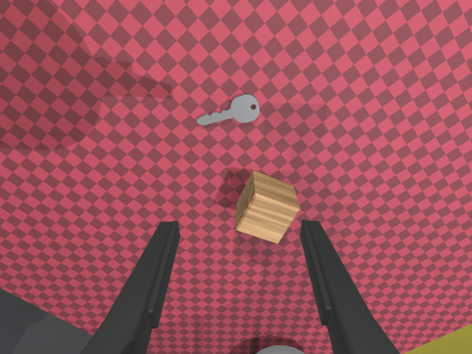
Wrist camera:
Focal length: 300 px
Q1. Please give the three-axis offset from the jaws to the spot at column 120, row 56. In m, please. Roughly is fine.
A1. left by 0.08 / up by 0.04 / forward by 0.12

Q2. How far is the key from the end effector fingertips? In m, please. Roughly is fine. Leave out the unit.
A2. 0.12

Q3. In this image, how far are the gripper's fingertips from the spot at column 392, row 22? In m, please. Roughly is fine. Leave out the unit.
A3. 0.17

